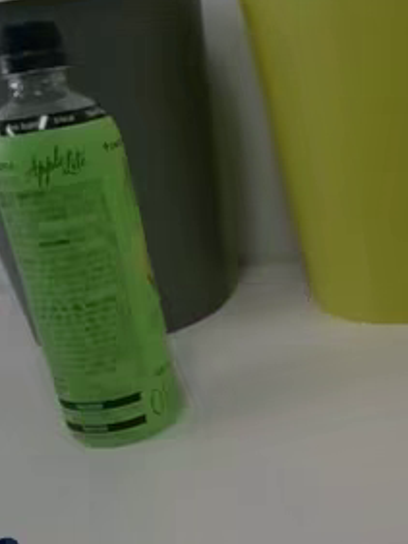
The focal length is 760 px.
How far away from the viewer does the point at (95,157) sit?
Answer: 360 mm
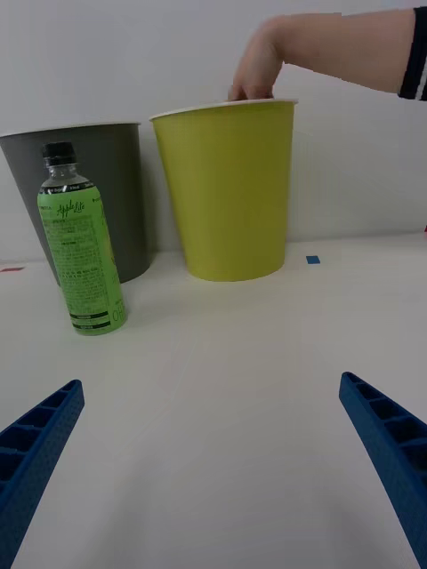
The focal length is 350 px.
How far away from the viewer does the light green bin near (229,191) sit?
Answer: 450 mm
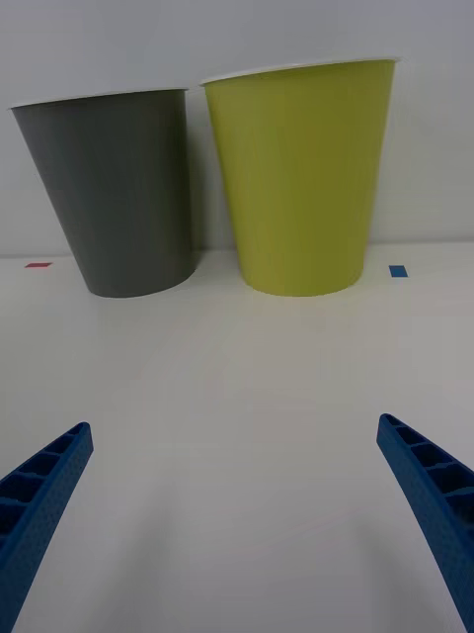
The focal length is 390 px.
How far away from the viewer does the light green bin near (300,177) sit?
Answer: 381 mm
